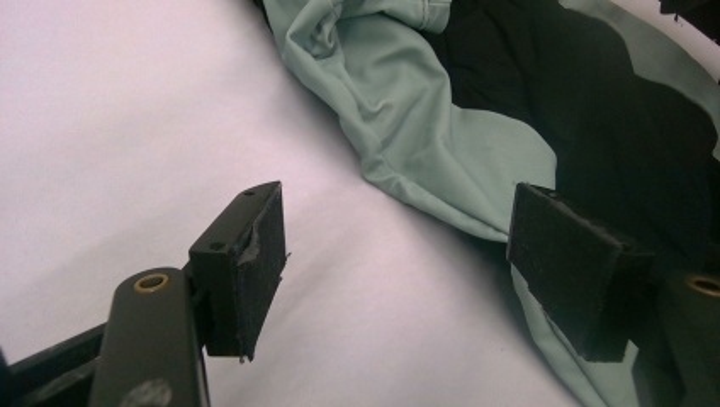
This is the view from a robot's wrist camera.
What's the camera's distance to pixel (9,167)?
14.0 cm

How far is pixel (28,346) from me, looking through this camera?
11.8 cm

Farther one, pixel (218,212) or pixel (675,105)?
pixel (675,105)

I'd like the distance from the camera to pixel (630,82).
27.7 cm

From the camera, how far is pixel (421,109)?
18.8 cm

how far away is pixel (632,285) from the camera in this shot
7.1 cm

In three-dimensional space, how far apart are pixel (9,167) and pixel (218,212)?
7.8 cm

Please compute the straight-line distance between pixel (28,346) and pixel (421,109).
18.1 cm

